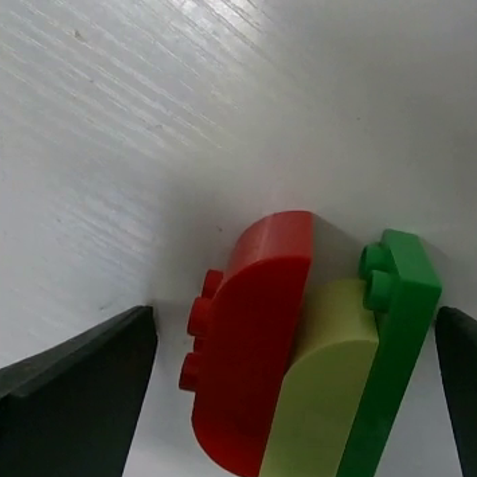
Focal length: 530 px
Suppose someone pokes the green brick at pixel x=402, y=282 so it slides right in the picture; does it go away from the centre or toward the centre of the frame?

away from the centre

To move the green brick at pixel x=402, y=282 toward the middle of the image, do I slide it right or left?

left

